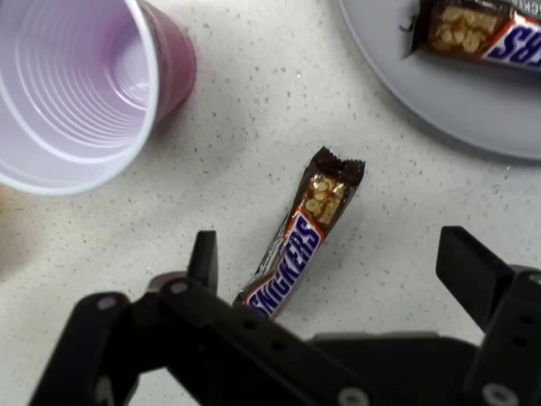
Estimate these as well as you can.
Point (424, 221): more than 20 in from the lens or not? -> nope
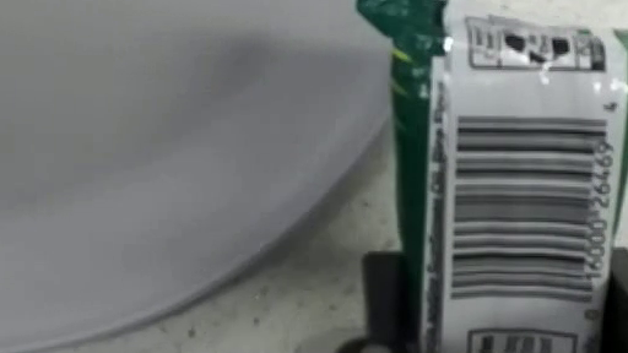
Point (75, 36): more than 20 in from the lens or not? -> nope
